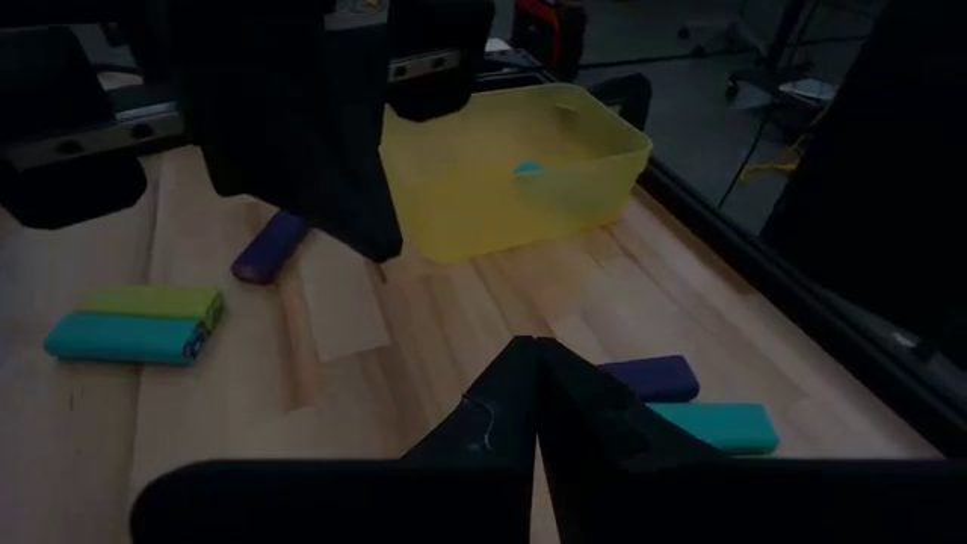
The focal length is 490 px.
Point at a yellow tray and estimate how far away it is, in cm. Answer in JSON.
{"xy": [475, 209], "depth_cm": 32.3}
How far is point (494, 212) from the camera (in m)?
0.33
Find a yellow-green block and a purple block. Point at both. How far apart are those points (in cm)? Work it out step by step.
Yellow-green block: pixel (148, 301), depth ≈ 28.6 cm
Purple block: pixel (659, 378), depth ≈ 26.7 cm
Gap across the image ≈ 29.6 cm
Depth gap = 28.6 - 26.7 = 1.9 cm
Distance = √(gap across the image² + depth gap²) = √(29.6² + 1.9²) = 29.7 cm
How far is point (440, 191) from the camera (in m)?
0.30
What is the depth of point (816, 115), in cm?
227.8
